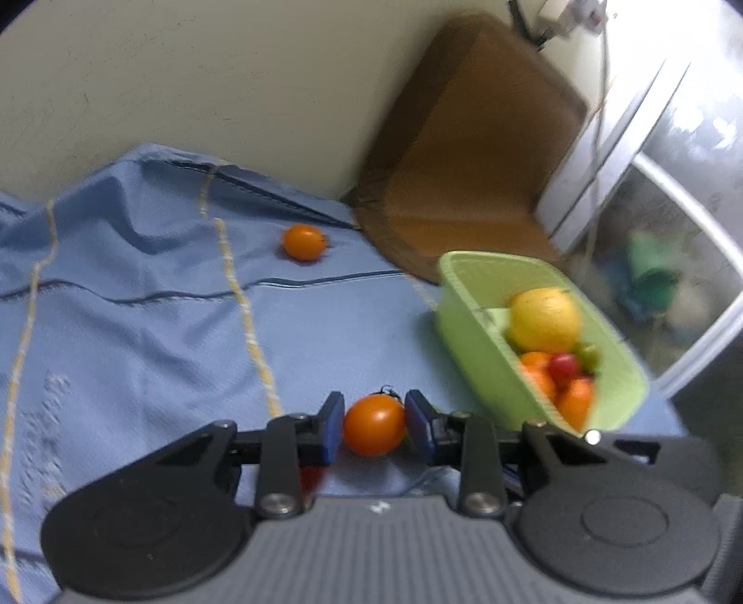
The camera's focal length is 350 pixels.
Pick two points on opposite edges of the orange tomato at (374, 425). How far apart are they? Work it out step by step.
Actual size ≈ 2.8 cm
Endpoints: (361, 397), (388, 453)
Size in pixels = sqrt((388 - 361)^2 + (453 - 397)^2) = 62 px
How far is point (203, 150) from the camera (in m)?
0.24
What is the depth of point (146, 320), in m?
0.17
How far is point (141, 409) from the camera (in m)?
0.13
